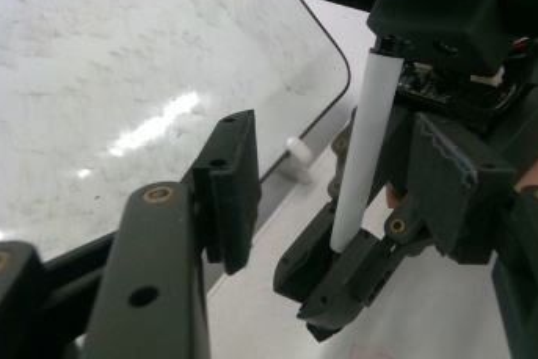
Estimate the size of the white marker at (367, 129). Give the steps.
Actual size ≈ 7.5 cm
Edges: (336, 251), (386, 56)
Size in pixels = √((386 − 336)² + (251 − 56)²) = 201 px
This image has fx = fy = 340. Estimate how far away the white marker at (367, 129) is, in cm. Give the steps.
Depth = focal length × actual size ÷ size in pixels = 340 × 7.5 ÷ 201 = 12.7 cm
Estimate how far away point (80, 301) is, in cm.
6.4
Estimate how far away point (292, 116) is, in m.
0.260
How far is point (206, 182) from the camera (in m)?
0.080
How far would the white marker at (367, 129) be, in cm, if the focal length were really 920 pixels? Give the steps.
Depth = focal length × actual size ÷ size in pixels = 920 × 7.5 ÷ 201 = 34.3 cm
